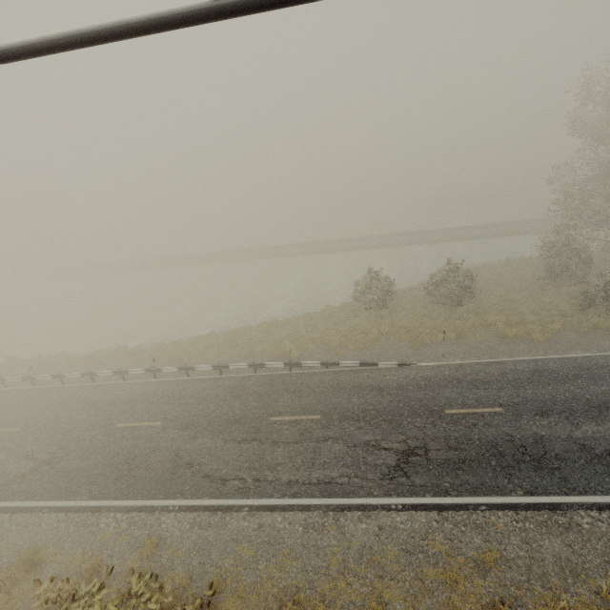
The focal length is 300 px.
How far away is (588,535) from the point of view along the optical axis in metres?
8.31

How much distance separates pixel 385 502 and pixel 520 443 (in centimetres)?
543

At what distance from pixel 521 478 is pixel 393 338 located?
9767 mm

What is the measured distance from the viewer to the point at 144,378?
59.8 feet

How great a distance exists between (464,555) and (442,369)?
27.3 ft

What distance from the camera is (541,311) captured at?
65.5 ft

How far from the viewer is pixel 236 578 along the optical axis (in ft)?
27.6

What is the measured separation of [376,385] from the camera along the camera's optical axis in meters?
14.7

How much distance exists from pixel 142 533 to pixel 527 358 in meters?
17.9

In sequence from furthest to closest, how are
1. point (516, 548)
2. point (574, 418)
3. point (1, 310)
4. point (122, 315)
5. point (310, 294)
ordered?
point (1, 310) > point (122, 315) > point (310, 294) > point (574, 418) > point (516, 548)

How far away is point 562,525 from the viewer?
8.59 meters

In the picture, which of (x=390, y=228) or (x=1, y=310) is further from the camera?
(x=390, y=228)

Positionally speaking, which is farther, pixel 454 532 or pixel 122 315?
pixel 122 315

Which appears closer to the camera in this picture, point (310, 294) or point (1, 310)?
point (310, 294)

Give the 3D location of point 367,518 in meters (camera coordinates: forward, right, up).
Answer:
(9.41, 1.93, -6.57)

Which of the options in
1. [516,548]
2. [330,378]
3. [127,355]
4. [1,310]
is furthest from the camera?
[1,310]

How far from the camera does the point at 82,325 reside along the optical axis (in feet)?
96.9

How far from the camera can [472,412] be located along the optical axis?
40.7 feet
